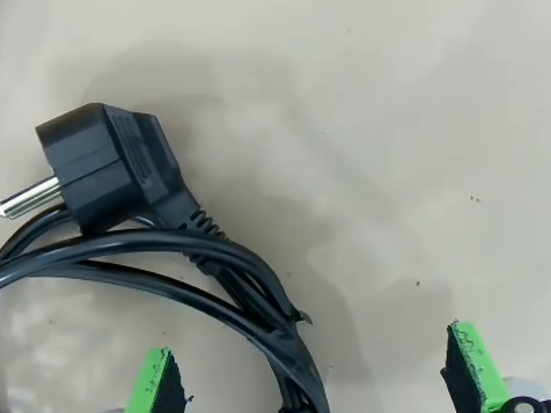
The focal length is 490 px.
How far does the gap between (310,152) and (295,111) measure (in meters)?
0.015

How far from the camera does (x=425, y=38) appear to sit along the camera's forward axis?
0.510ft

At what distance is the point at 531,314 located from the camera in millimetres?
183

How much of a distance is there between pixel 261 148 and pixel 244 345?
73mm

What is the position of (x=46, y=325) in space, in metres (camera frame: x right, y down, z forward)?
(-0.089, 0.045, 0.171)

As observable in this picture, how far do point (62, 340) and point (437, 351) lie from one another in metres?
0.148

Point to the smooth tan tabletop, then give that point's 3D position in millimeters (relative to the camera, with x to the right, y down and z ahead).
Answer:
(421, 25), at (49, -63, 154)

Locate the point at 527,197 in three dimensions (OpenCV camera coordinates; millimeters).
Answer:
(97, -4, 171)

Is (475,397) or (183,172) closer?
(475,397)

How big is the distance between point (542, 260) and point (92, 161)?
170mm

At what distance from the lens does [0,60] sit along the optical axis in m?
0.148

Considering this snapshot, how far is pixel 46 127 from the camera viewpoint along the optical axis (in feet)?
0.424

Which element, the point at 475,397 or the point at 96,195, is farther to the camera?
the point at 96,195

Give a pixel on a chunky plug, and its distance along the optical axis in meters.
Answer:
(106, 163), 0.130 meters

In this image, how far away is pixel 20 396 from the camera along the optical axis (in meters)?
0.177

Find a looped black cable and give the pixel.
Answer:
[108, 251]

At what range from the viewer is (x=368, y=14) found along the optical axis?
153 mm

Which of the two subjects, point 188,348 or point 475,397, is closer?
point 475,397

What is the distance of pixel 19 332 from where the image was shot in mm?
171

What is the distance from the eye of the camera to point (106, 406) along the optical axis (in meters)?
0.180
